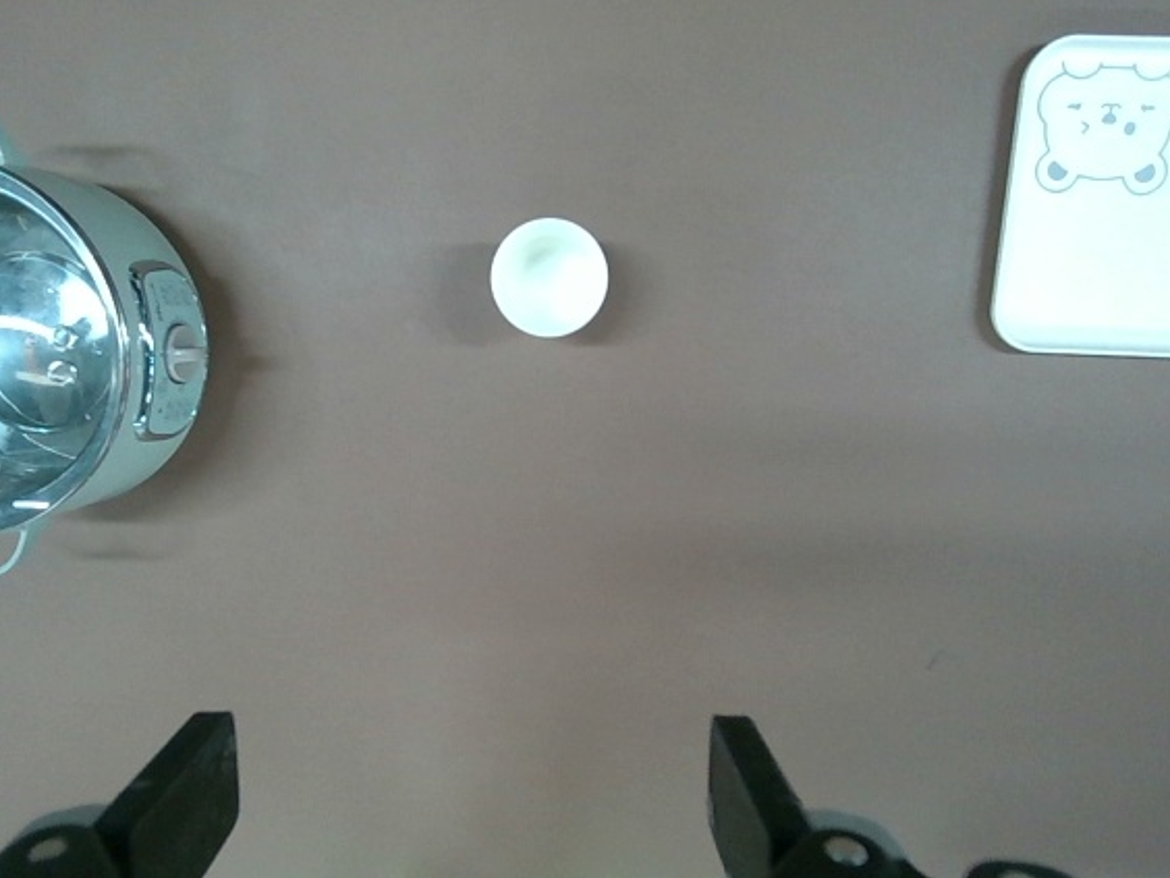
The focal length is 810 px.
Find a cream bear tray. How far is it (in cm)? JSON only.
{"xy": [1098, 260], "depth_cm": 58.8}
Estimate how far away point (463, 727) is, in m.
0.68
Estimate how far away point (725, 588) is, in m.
0.65
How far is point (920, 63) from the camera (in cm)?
57.6
